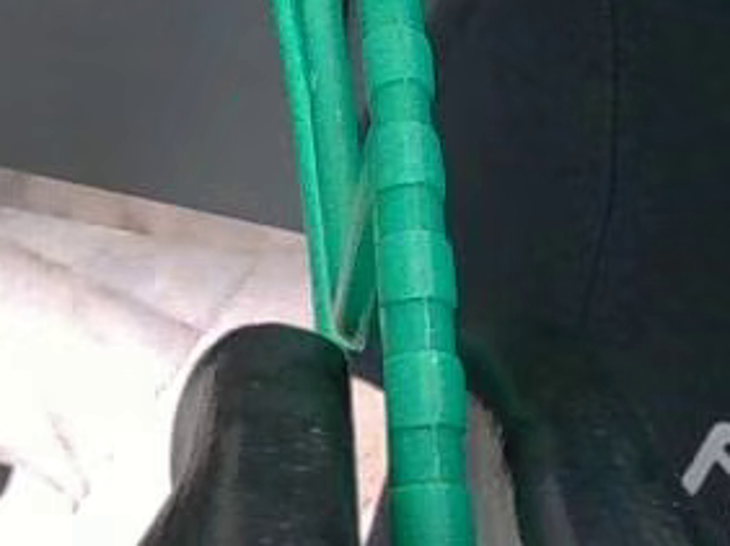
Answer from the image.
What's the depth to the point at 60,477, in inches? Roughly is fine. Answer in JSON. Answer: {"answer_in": 34}
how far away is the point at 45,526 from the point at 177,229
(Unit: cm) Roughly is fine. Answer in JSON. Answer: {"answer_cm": 30}
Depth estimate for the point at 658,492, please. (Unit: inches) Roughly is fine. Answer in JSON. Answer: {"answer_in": 3}
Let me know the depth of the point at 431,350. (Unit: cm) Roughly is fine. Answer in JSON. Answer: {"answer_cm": 8}
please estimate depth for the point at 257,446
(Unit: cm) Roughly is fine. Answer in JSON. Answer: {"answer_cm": 7}
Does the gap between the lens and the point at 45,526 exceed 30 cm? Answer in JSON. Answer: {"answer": true}
